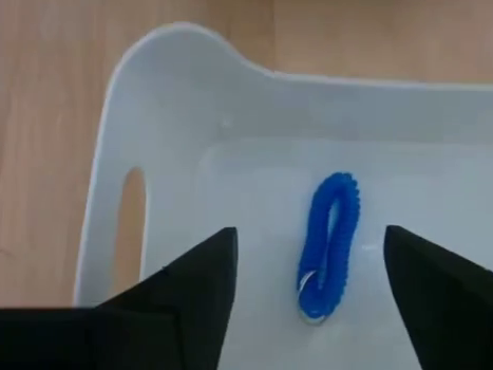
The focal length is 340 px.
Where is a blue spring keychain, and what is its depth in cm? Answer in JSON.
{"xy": [326, 243], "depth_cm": 16.5}
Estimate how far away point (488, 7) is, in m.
0.208
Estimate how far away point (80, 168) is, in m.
0.176
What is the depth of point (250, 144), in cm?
17.6
